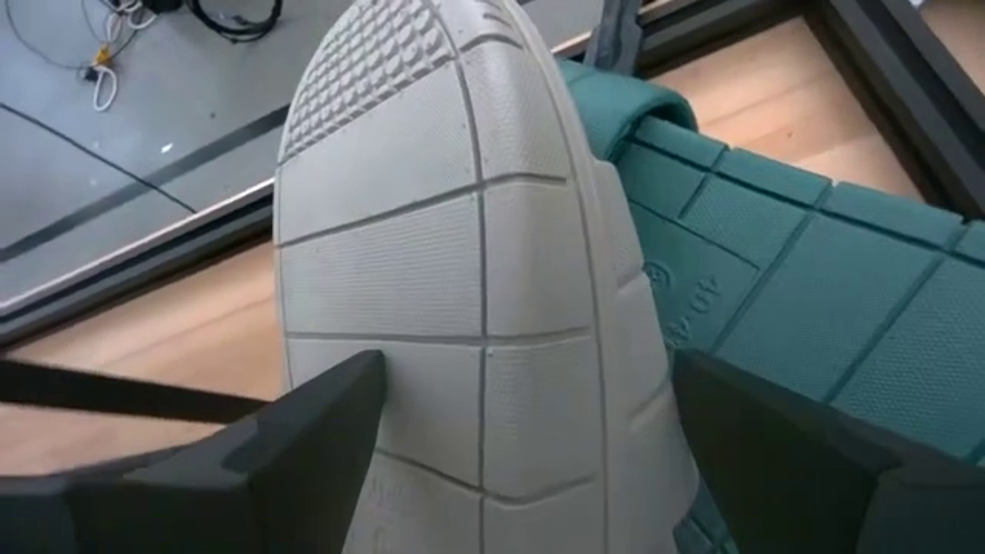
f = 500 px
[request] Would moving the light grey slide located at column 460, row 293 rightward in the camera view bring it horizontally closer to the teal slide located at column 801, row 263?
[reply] Yes.
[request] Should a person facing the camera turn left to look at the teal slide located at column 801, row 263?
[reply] Yes.
